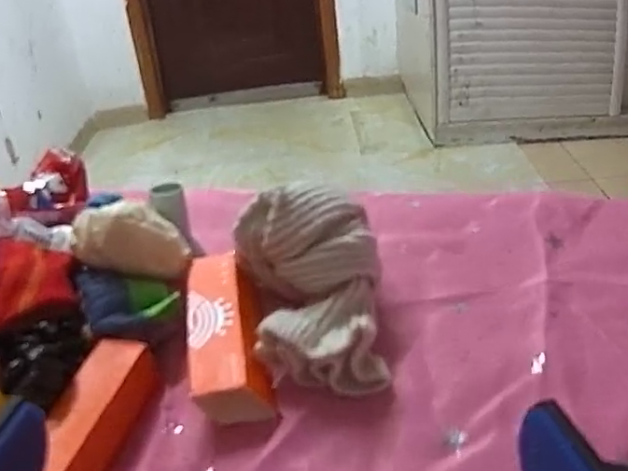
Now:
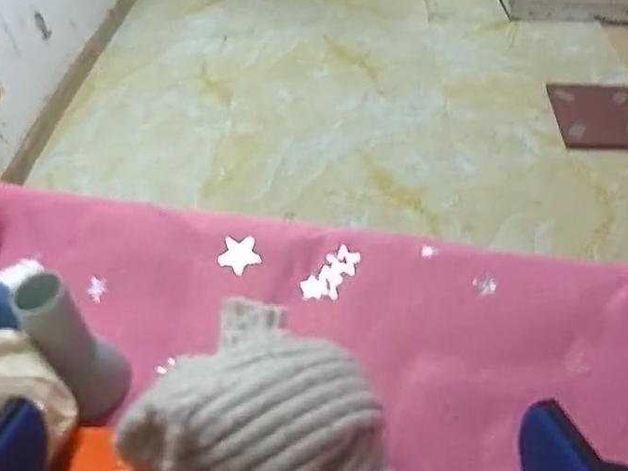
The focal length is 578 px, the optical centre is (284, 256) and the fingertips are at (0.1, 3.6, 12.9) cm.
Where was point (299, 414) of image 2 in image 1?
[324, 202]
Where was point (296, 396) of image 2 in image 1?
[323, 196]
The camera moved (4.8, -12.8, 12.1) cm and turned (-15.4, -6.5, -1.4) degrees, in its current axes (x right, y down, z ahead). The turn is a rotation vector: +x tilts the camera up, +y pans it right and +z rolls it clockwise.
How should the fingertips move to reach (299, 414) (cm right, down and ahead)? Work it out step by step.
In image 1: (324, 202)
Lens distortion: small
Corrected for the turn = (324, 202) rotated by (15.4, 6.5, 1.4) degrees = (399, 37)
Disparity in y = 37 - 414 = -377 px
Pixels from centre = 37 - 256 = -219 px
Depth = (focal length * move down - pixels from centre * move ahead) / disparity = (578 * (-12.8) - (-219) * 12.1) / (-377) = (-7398.4 - (-2649.9)) / (-377) = -4748.5 / (-377) = 12.6 cm
Right of the camera ≈ 0.3 cm
Down from the camera ≈ 3.6 cm
From the fingertips = (right, down, depth) - fingertips = (0.3, 3.6, 12.6) - (0.1, 3.6, 12.9) = (0.2, 0.0, -0.3) cm
Between the fingers? yes
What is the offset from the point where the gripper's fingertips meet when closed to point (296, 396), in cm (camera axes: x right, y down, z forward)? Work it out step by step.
In image 1: (323, 196)
Lens distortion: small
Corrected for the turn = (323, 196) rotated by (15.4, 6.5, 1.4) degrees = (399, 30)
Disparity in y = 30 - 396 = -366 px
Pixels from centre = 30 - 256 = -226 px
Depth = (focal length * move down - pixels from centre * move ahead) / disparity = (578 * (-12.8) - (-226) * 12.1) / (-366) = (-7398.4 - (-2734.6)) / (-366) = -4663.8 / (-366) = 12.7 cm
Right of the camera = (x - centre x) * depth / focal length = (296 - 284) * 12.7 / 578 = 0.3 cm
Down from the camera = (y - centre y) * depth / focal length = (396 - 256) * 12.7 / 578 = 3.1 cm
From the fingertips = (right, down, depth) - fingertips = (0.3, 3.1, 12.7) - (0.1, 3.6, 12.9) = (0.2, -0.5, -0.2) cm
Between the fingers? yes
